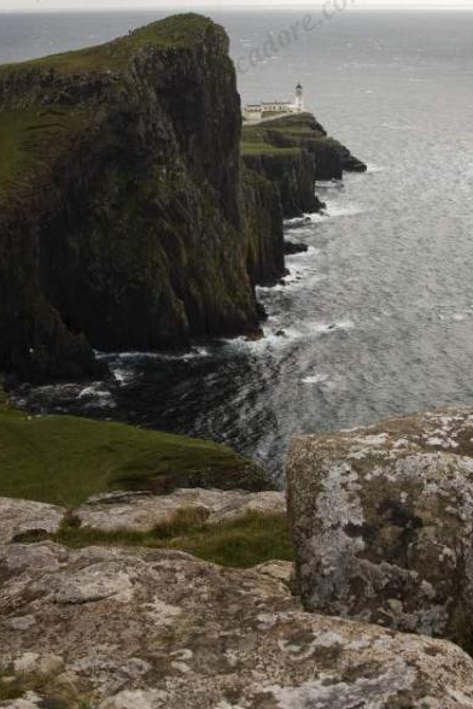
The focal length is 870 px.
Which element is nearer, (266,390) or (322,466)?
(322,466)

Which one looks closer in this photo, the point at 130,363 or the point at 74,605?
the point at 74,605

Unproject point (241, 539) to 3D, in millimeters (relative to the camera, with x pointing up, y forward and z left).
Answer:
(-4255, 20045, -127)

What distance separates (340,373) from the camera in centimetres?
7544

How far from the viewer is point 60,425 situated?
48.0 metres

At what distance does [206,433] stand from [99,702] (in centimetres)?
5653

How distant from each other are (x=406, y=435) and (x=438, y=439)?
1.61 feet

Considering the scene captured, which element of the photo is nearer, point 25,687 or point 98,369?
point 25,687

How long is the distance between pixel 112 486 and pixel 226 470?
651 cm

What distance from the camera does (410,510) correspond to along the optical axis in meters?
11.9

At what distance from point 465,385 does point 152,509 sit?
51.3m

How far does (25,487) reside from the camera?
37228 mm

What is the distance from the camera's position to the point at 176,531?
22.2 metres

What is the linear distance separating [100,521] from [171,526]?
76.5 inches

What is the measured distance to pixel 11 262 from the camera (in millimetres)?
72356

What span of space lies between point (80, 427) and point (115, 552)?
34.1 m

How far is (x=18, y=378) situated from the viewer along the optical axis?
237 ft

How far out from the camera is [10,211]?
7270cm

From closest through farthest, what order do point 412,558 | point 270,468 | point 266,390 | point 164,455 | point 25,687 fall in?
point 25,687, point 412,558, point 164,455, point 270,468, point 266,390

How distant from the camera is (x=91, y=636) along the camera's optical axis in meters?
11.5

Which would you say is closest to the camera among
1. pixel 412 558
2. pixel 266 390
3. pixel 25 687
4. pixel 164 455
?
pixel 25 687

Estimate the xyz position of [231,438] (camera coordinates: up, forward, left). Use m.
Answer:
(-6.18, 64.15, 0.39)

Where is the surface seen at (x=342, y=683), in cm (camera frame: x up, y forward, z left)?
(-340, 900, -109)
